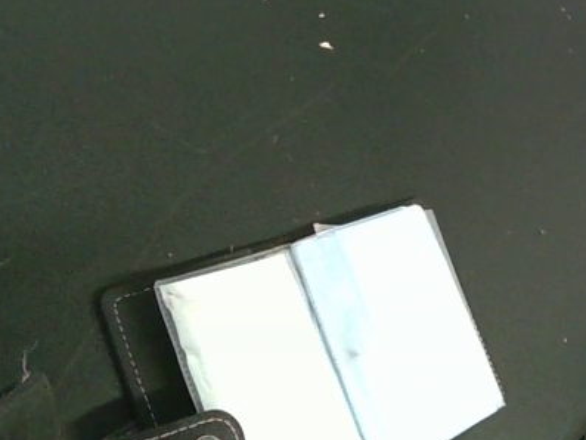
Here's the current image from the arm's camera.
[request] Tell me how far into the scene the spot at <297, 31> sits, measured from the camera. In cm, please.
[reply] Roughly 27.4 cm.
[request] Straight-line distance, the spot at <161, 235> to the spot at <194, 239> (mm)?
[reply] About 12 mm.
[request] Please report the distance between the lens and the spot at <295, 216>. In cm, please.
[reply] The spot at <295, 216> sits about 24.0 cm away.
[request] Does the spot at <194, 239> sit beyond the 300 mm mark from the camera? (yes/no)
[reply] no
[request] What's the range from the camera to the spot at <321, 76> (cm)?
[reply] It's roughly 27.3 cm from the lens.
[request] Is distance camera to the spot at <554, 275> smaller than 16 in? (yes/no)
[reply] yes
